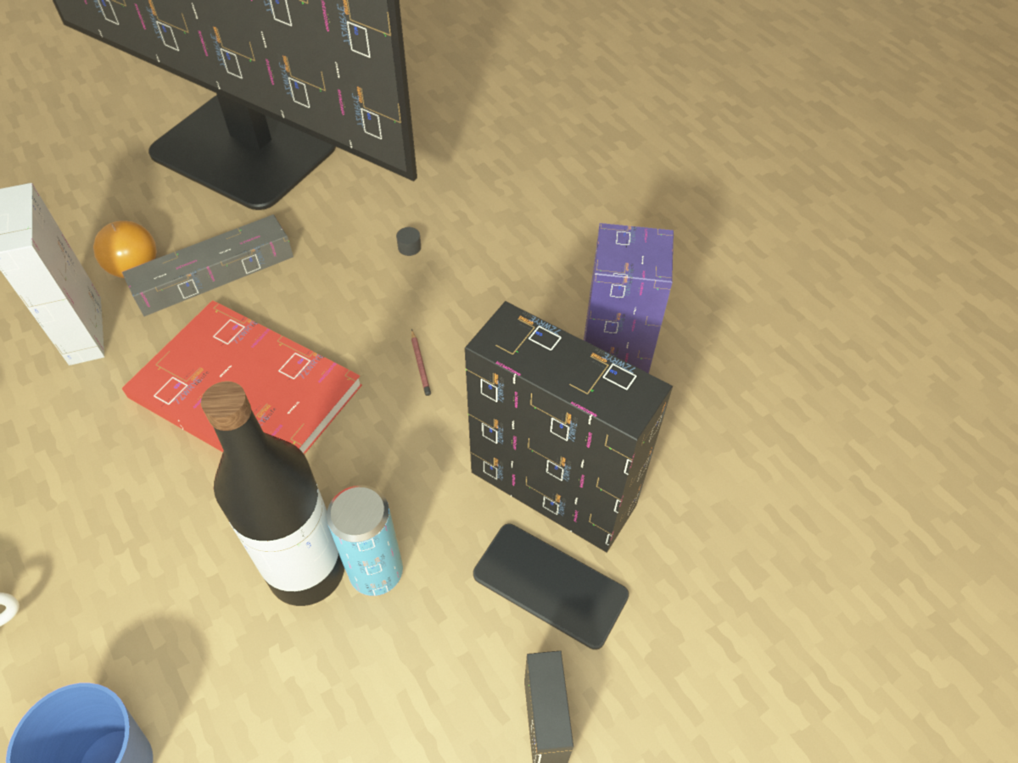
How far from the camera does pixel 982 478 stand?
2.902 feet

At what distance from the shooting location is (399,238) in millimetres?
1046

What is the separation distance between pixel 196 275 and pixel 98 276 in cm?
14.2

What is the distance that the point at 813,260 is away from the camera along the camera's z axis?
3.483 ft

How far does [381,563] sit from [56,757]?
0.301 meters

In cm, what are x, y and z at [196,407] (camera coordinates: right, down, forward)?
(-33.8, 2.8, 90.2)

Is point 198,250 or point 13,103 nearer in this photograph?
point 198,250

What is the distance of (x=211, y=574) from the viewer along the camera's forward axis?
81.4 cm

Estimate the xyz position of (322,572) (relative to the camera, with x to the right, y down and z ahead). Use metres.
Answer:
(-0.170, 0.175, 0.762)

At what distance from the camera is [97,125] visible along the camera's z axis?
1.198 metres

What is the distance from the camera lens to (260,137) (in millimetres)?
1145

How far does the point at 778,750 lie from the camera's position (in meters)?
0.728

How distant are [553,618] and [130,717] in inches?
14.41

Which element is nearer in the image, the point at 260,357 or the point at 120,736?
the point at 120,736

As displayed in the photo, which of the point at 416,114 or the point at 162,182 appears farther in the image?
the point at 416,114

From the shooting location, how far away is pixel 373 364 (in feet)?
3.154

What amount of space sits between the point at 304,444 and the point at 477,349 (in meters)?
0.283

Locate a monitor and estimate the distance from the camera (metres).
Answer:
(273,74), 1.001 metres
